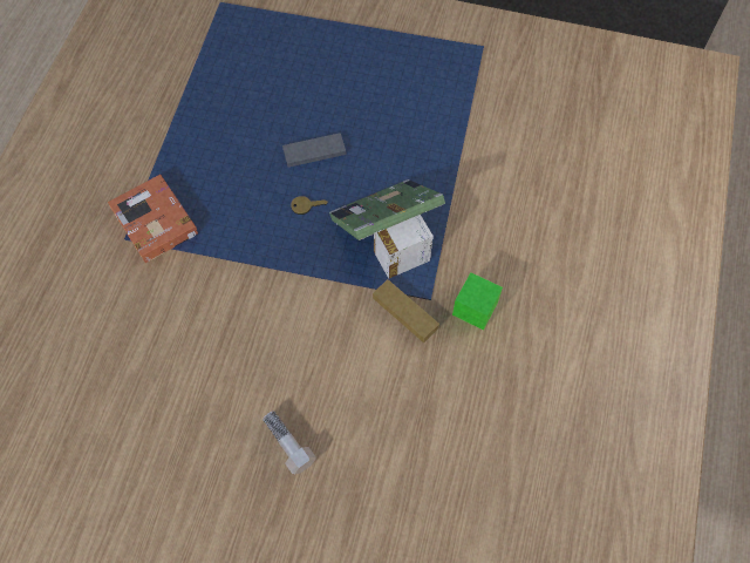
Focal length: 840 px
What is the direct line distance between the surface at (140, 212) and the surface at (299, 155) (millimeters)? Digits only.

199

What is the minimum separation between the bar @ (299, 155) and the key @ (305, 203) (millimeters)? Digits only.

46

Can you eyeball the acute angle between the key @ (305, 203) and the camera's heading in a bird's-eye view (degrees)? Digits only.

89

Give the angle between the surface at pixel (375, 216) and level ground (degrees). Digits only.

43

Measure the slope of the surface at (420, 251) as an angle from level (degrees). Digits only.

90

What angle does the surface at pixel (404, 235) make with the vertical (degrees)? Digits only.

90

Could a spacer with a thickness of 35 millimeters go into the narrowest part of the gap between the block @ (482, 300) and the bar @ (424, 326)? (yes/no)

No

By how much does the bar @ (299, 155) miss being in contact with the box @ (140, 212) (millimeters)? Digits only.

134

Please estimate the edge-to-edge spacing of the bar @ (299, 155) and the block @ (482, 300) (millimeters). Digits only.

227

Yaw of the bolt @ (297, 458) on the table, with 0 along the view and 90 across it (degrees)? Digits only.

37

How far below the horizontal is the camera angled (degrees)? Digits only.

63

